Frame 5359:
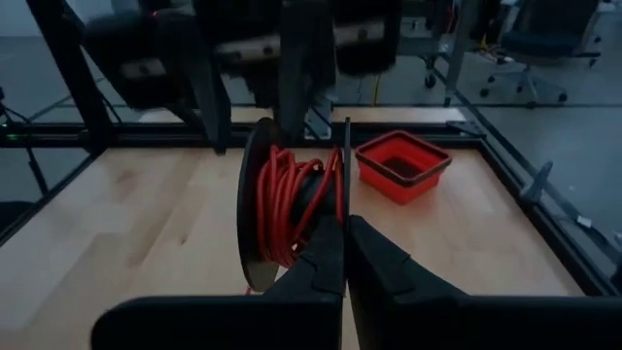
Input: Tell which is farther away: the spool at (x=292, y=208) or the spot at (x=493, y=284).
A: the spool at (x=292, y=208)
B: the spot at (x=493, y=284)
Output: B
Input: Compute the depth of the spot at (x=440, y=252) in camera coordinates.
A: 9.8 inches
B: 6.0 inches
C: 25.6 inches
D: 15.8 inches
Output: D
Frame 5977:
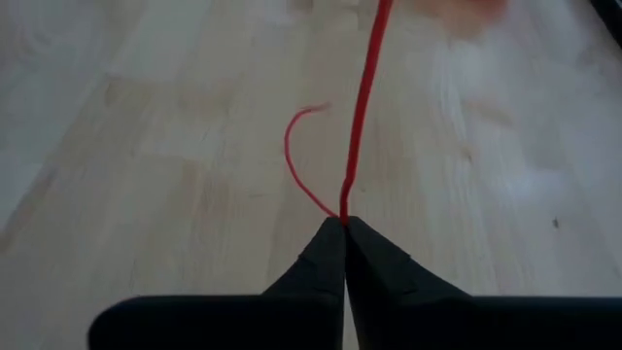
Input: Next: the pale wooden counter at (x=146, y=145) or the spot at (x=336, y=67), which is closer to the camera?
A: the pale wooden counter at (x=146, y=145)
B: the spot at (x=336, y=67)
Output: A
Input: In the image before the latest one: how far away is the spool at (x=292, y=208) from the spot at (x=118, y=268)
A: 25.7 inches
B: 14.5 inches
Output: B
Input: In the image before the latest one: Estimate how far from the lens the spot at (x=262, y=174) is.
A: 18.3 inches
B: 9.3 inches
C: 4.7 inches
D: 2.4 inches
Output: C
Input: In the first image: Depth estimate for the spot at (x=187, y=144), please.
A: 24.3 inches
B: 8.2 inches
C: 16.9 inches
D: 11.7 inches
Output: A
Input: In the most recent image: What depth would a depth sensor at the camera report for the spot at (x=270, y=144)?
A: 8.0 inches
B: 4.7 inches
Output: A
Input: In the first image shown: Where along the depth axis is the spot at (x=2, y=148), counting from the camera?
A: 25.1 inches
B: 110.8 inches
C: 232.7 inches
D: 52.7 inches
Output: A
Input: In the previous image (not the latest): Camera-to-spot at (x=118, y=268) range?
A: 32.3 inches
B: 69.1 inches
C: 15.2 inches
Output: C
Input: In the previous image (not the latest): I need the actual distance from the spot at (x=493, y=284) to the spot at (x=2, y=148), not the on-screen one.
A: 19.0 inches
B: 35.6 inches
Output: B
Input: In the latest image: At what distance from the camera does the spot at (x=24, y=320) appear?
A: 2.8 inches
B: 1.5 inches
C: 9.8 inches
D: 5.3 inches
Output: D
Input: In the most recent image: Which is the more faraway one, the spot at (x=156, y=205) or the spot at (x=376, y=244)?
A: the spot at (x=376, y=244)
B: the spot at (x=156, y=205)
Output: B
